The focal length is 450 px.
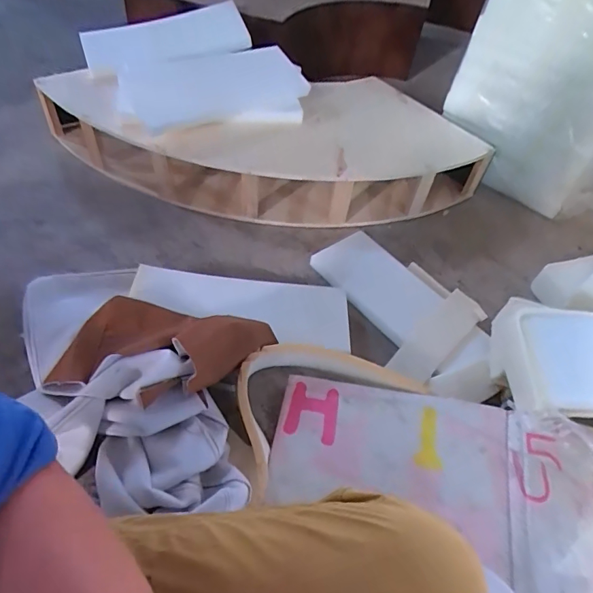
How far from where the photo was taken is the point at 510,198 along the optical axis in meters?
1.236

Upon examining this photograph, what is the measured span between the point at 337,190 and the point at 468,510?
0.681m

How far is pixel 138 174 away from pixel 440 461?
1009 millimetres

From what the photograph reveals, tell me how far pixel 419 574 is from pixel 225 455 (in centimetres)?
44.1

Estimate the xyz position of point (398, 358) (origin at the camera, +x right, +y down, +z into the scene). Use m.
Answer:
(0.197, 0.119, 0.863)

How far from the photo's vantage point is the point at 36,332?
2.599 ft

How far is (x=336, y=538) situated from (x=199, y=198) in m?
1.089

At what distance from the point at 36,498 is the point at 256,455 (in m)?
0.482

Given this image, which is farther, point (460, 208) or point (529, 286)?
point (460, 208)

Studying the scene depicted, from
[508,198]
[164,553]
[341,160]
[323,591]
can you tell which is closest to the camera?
[323,591]

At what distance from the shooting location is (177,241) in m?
1.021

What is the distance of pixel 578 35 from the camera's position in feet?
3.065

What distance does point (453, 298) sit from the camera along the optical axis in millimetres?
974

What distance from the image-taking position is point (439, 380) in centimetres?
82.8

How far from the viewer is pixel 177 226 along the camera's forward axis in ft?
3.362

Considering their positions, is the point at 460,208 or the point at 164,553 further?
the point at 460,208

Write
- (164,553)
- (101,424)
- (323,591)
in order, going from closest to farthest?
(323,591)
(164,553)
(101,424)

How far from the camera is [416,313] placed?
0.921 m

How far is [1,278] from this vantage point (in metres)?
0.944

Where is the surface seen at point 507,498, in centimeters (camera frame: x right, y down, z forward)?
(31.7, 30.3, 67.3)

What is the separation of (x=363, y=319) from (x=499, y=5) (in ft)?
2.406

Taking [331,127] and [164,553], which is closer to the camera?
[164,553]

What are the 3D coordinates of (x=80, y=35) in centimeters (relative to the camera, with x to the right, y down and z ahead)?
(-69.8, -84.3, 144.9)
